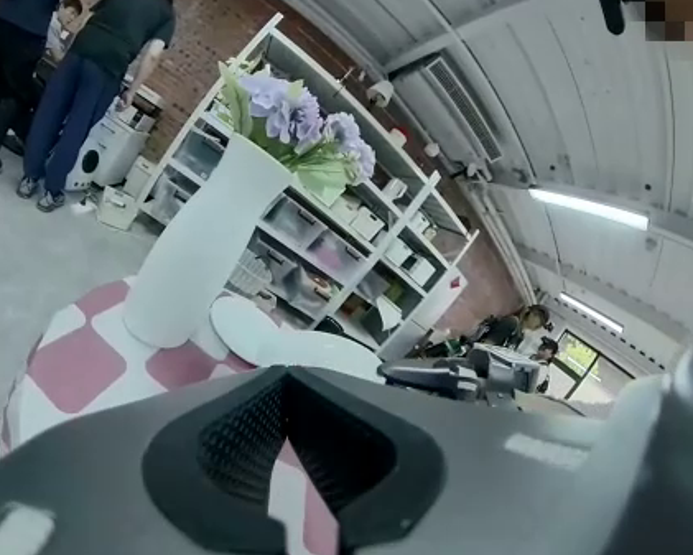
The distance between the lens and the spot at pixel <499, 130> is 234.1 cm.
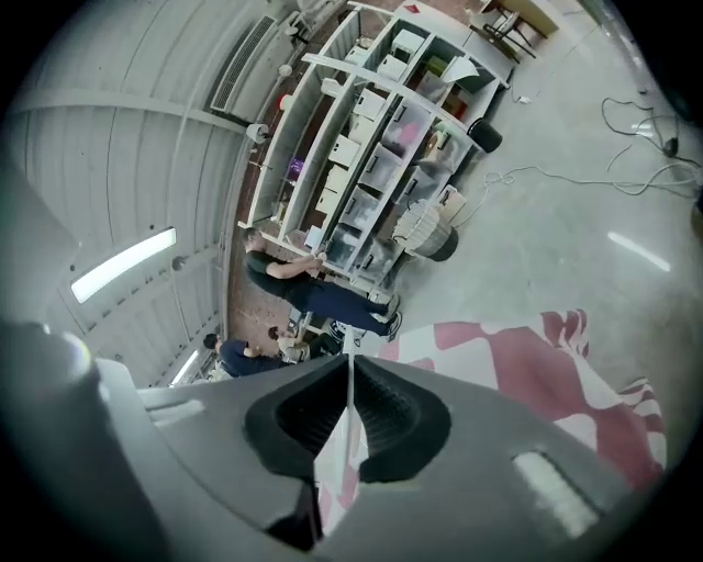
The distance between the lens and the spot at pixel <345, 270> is 193.0 cm.
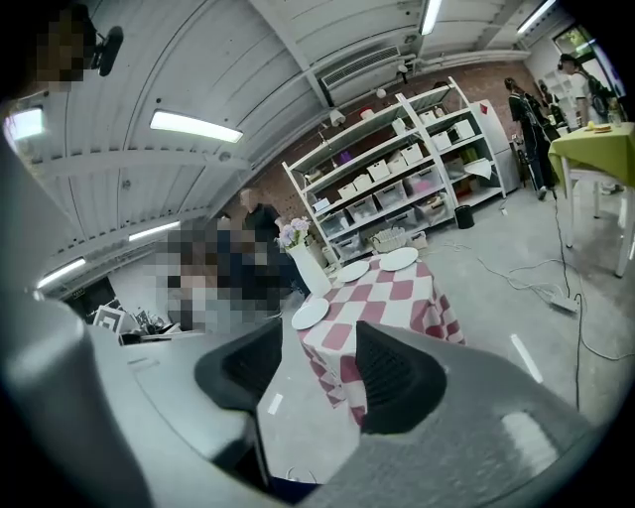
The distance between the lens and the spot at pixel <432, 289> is 33.8 cm.
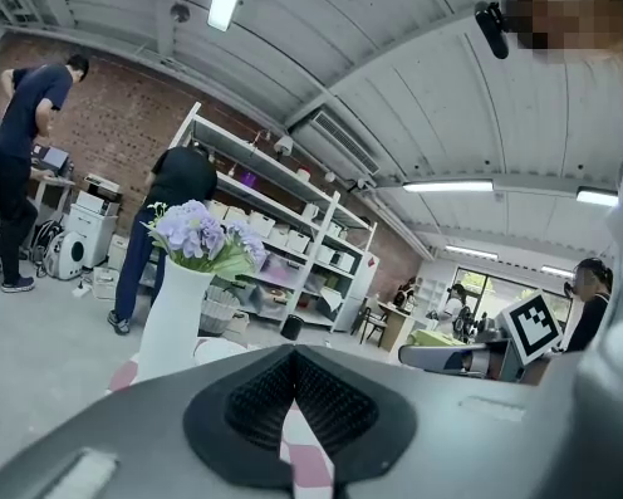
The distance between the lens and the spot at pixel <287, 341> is 210.2 cm.
